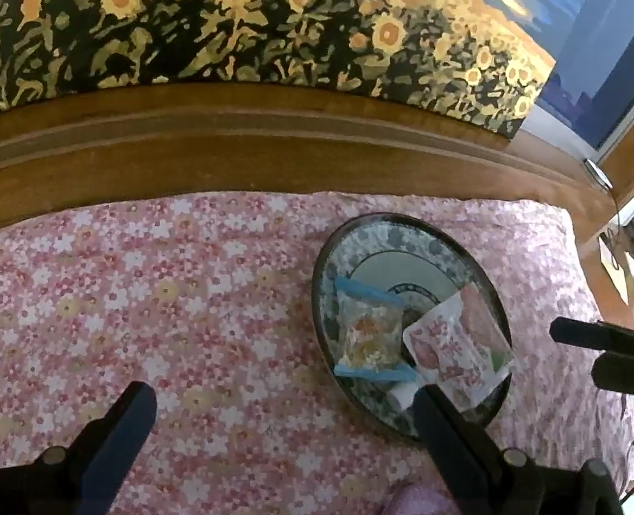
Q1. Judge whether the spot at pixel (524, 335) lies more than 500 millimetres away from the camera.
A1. No

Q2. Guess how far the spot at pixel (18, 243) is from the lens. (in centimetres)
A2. Around 13.9 centimetres

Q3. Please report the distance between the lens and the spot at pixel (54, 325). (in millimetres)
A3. Around 141 millimetres

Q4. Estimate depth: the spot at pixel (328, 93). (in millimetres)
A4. Around 224 millimetres

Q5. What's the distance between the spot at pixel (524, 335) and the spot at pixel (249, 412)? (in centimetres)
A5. Around 25.7 centimetres

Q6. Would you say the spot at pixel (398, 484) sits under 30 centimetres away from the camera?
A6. Yes

